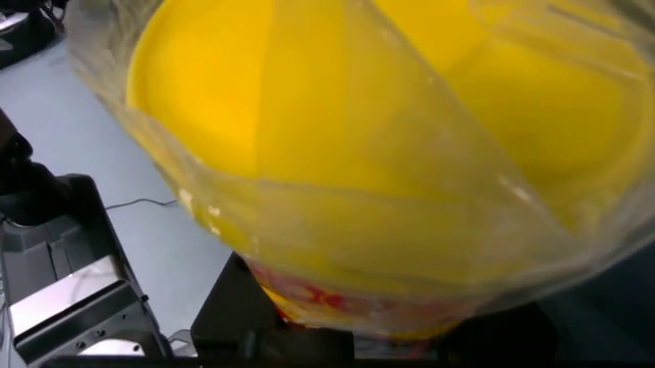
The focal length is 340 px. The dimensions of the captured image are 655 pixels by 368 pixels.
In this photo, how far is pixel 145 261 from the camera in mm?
1398

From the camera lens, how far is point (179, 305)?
4.144 ft

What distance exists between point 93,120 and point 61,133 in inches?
7.18

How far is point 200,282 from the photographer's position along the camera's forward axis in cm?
128.9

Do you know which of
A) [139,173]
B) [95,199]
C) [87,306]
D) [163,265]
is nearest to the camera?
[87,306]

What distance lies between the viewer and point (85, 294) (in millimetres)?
487

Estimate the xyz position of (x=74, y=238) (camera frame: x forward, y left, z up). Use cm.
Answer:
(54.0, 40.2, -8.6)

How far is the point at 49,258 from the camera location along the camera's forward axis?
52.2cm

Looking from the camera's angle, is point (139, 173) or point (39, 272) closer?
point (39, 272)

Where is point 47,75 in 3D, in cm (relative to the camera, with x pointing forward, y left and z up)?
(228.0, 187.6, 74.9)

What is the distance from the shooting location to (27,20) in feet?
7.990

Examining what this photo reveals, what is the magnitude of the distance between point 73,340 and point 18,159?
27.5cm

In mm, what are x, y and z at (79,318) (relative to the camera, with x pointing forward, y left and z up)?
(480, 349, -190)

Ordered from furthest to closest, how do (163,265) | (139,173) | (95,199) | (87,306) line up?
(139,173) > (163,265) > (95,199) > (87,306)

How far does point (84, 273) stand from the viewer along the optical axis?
50.5 centimetres

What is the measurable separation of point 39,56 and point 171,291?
228.2 centimetres

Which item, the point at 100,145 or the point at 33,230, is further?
the point at 100,145

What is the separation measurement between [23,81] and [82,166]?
112.1 cm

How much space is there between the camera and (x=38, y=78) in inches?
89.59

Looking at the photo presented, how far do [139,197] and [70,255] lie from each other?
1.167 meters

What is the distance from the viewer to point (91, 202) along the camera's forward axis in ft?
1.918

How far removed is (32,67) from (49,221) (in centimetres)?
256.9
